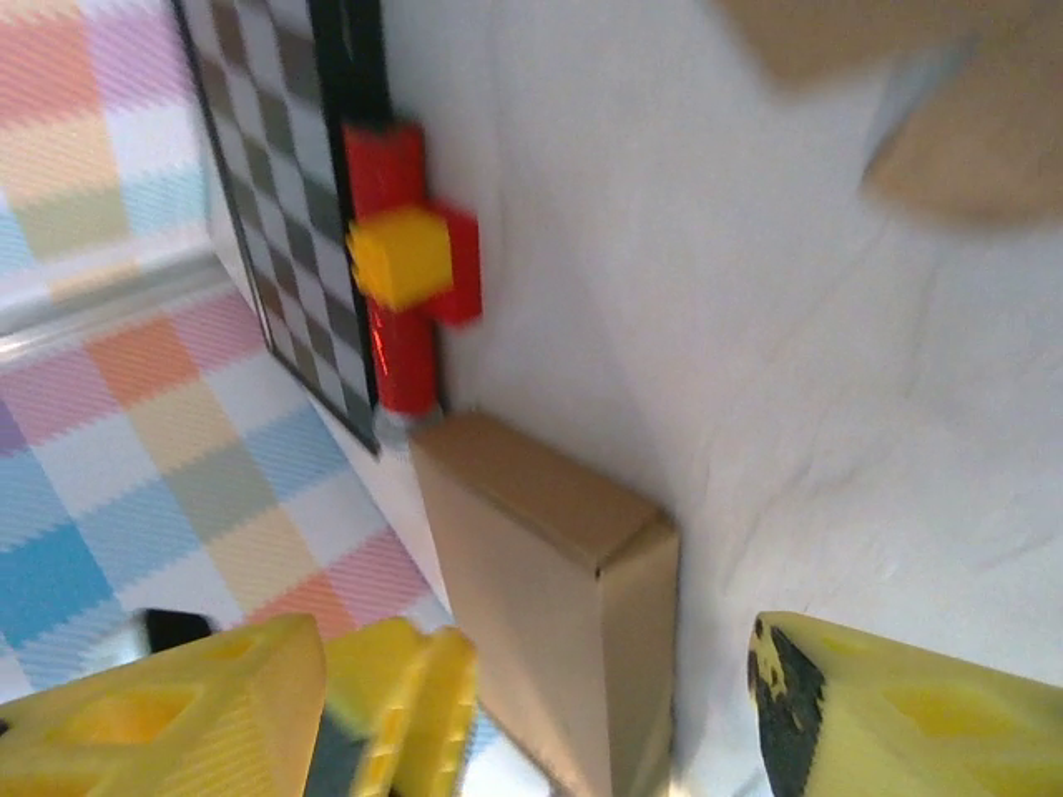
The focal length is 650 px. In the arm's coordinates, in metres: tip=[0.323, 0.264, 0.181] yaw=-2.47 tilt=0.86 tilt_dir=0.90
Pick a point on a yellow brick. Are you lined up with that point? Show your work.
Yellow brick: at (401, 249)
Spot straight below the gripper: (981, 285)
Offset right in the picture ≈ -0.228 m
Offset up in the picture ≈ -0.046 m (measured parallel to the ground, though from here the point appears above the landing spot)
Picture right, in the arm's axes = (cos(yaw), sin(yaw)) = (cos(-2.47), sin(-2.47)) = (-0.783, -0.622)
Picture up, in the arm's axes = (-sin(yaw), cos(yaw)) = (0.622, -0.783)
Move = offset right * picture right + offset up * picture up = -0.228 * (-0.783, -0.622) + (-0.046) * (0.622, -0.783) = (0.150, 0.178) m
New position = tip + move = (0.323, 0.264) + (0.150, 0.178) = (0.473, 0.442) m
Length of the move = sqrt(0.150^2 + 0.178^2) = 0.233 m
Lined up (within 0.02 m)? 0.233 >= 0.02, so no
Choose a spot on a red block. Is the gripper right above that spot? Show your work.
Red block: at (386, 156)
Spot straight below the gripper: (981, 285)
Offset right in the picture ≈ -0.260 m
Offset up in the picture ≈ -0.011 m (measured parallel to the ground, though from here the point appears above the landing spot)
Picture right, in the arm's axes = (cos(yaw), sin(yaw)) = (cos(-2.47), sin(-2.47)) = (-0.783, -0.622)
Picture up, in the arm's axes = (-sin(yaw), cos(yaw)) = (0.622, -0.783)
Move = offset right * picture right + offset up * picture up = -0.260 * (-0.783, -0.622) + (-0.011) * (0.622, -0.783) = (0.197, 0.170) m
New position = tip + move = (0.323, 0.264) + (0.197, 0.170) = (0.520, 0.434) m
Length of the move = sqrt(0.197^2 + 0.170^2) = 0.260 m
Lined up (within 0.02 m)? 0.260 >= 0.02, so no
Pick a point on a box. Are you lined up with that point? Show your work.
Box: at (558, 560)
Spot straight below the gripper: (981, 285)
Offset right in the picture ≈ -0.113 m
Offset up in the picture ≈ -0.174 m
Picture right, in the arm's axes = (cos(yaw), sin(yaw)) = (cos(-2.47), sin(-2.47)) = (-0.783, -0.622)
Picture up, in the arm's axes = (-sin(yaw), cos(yaw)) = (0.622, -0.783)
Move = offset right * picture right + offset up * picture up = -0.113 * (-0.783, -0.622) + (-0.174) * (0.622, -0.783) = (-0.020, 0.207) m
New position = tip + move = (0.323, 0.264) + (-0.020, 0.207) = (0.303, 0.471) m
Length of the move = sqrt((-0.020)^2 + 0.207^2) = 0.208 m
Lined up (within 0.02 m)? 0.208 >= 0.02, so no
